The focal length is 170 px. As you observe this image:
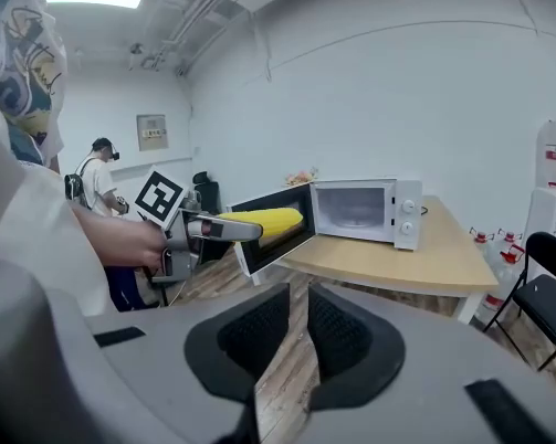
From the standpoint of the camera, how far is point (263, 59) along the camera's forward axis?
130.6cm

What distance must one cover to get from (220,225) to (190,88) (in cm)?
322.7

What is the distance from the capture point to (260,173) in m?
1.82

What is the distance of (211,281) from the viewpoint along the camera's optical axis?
178.2cm

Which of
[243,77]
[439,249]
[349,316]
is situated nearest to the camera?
[349,316]

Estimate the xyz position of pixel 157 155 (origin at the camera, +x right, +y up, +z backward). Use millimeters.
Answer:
(-1755, 895, -2052)

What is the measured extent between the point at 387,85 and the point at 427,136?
1.601 ft

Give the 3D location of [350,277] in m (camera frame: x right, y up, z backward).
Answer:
(0.224, -0.181, -0.489)

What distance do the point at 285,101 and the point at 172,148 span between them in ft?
6.14

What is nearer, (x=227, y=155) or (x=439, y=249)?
(x=439, y=249)

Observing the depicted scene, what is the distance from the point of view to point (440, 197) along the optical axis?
88.0cm

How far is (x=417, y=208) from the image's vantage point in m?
0.41

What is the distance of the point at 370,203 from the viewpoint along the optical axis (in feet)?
2.56

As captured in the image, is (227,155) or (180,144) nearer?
(227,155)

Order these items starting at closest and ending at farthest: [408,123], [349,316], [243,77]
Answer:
1. [349,316]
2. [408,123]
3. [243,77]

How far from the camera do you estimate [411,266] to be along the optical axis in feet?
1.36

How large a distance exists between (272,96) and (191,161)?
1.74m

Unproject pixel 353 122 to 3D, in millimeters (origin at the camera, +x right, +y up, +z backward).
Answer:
(581, 782, -1084)

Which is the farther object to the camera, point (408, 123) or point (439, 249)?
point (408, 123)

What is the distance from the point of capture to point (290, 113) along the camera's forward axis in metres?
1.37

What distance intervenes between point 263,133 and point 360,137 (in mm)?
1002

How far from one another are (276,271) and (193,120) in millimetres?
2546

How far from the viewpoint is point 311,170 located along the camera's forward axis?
832 millimetres
